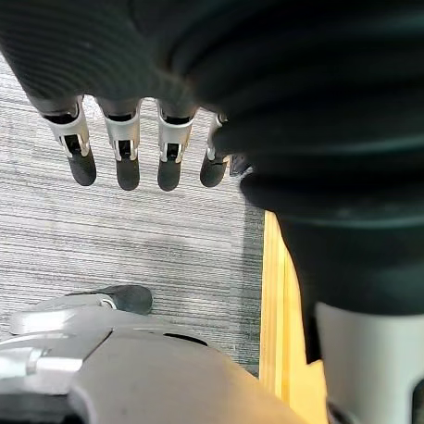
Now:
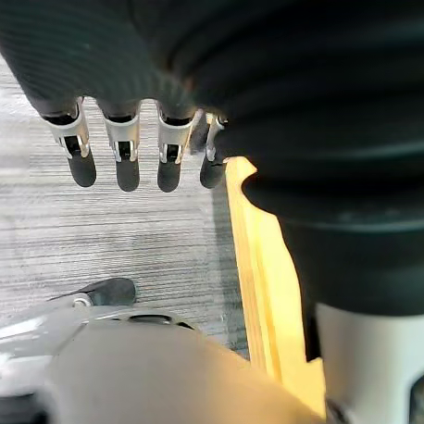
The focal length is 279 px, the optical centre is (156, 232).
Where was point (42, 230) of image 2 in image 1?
[73, 226]
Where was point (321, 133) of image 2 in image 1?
on the gripper
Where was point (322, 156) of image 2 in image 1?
on the gripper
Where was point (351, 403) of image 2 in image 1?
on the gripper
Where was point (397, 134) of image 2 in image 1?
on the gripper
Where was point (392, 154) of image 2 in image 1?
on the gripper
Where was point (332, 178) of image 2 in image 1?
on the gripper
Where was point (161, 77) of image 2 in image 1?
on the gripper
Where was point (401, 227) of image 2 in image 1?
on the gripper
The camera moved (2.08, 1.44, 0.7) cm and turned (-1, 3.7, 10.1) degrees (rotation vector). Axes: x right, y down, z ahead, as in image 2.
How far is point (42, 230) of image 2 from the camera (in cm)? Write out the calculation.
Match in image 1: (73, 226)
Lens distortion: small
Corrected for the turn = (73, 226) rotated by (1, -3.7, -10.1) degrees = (53, 238)
Disparity in x = 53 − 42 = 11 px
Pixels from centre = 53 − 156 = -103 px
Depth = (focal length × move right − pixels from centre × move ahead) / disparity = (279 × 2.08 − (-103) × 0.7) / 11 = (580.32 − (-72.1)) / 11 = 652.42 / 11 = 59.3 cm
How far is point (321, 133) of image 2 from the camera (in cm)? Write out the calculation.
Match in image 1: it moves with the camera, so can't triangulate
Depth ≈ 4.7 cm
